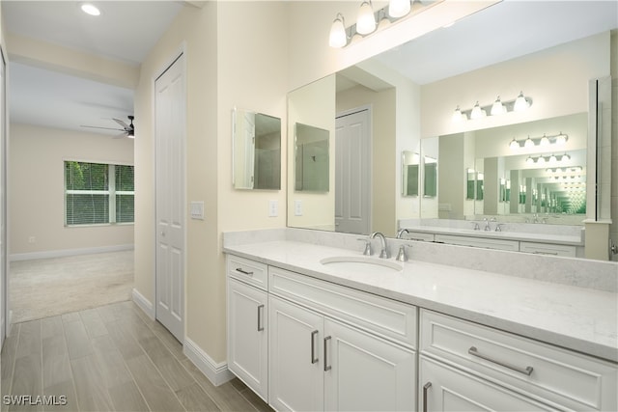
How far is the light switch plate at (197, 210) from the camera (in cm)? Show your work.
Edges: (197, 201), (197, 219)
Real size ≈ 13.3 cm
Size in the image = 219 − 201 = 18 px
Focal length ≈ 300 px
Depth = focal length × real size ÷ size in the image = 300 × 13.3 ÷ 18 = 221.7 cm
